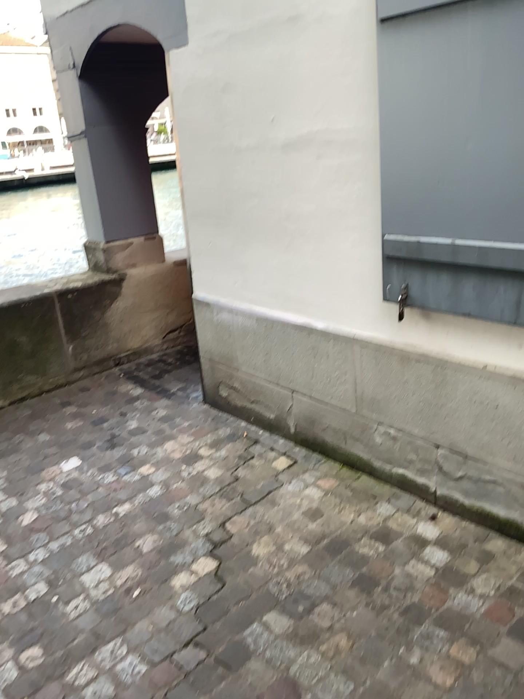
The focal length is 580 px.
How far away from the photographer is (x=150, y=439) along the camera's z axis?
324 centimetres

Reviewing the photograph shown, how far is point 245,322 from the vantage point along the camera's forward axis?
3.10m

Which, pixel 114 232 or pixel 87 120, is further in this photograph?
pixel 114 232

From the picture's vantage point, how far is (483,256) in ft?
6.21

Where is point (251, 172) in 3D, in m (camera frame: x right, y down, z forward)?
(-0.05, -0.81, 2.78)

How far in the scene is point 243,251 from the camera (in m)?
3.00

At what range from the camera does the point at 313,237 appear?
2584 mm

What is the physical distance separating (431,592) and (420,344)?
0.90 meters

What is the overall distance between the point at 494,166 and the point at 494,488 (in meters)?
1.17

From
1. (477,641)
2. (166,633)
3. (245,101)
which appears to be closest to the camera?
(477,641)

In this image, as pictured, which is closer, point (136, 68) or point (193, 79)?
point (193, 79)

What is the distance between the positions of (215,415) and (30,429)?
1.15m

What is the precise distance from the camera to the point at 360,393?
260 centimetres

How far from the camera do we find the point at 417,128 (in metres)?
1.96

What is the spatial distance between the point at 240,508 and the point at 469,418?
40.8 inches

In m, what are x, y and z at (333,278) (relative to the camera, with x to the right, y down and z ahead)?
(0.32, -0.28, 2.56)

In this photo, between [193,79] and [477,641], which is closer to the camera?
[477,641]

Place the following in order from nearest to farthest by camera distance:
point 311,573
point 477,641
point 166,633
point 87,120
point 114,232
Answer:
1. point 477,641
2. point 166,633
3. point 311,573
4. point 87,120
5. point 114,232

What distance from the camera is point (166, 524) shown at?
2.48 m

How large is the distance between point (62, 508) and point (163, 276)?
7.23 ft

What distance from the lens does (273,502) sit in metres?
2.54

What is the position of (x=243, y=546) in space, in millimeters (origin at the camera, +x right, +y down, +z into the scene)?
(-71, 809, 2295)

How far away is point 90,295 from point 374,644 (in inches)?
122
